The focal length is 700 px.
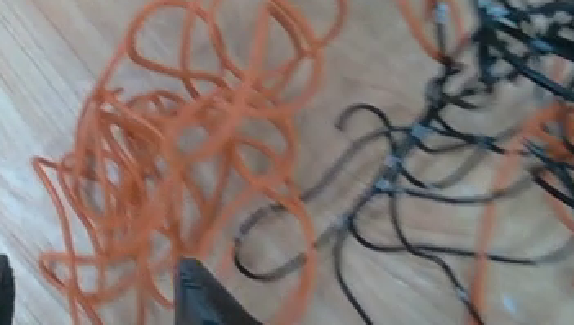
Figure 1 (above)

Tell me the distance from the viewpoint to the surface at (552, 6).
21.0 cm, roughly.

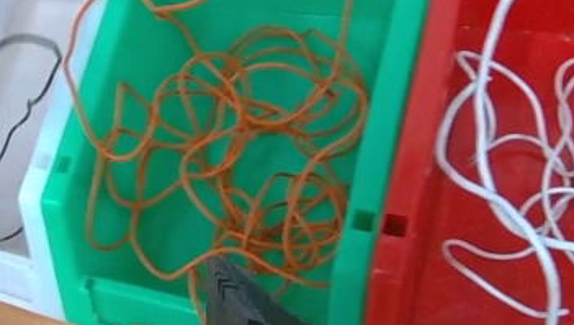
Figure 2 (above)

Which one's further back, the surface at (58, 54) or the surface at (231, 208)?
The farther one is the surface at (58, 54).

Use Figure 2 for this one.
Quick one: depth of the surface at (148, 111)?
Around 29.0 cm.

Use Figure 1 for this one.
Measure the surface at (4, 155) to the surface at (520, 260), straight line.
Straight line: 14.6 cm.

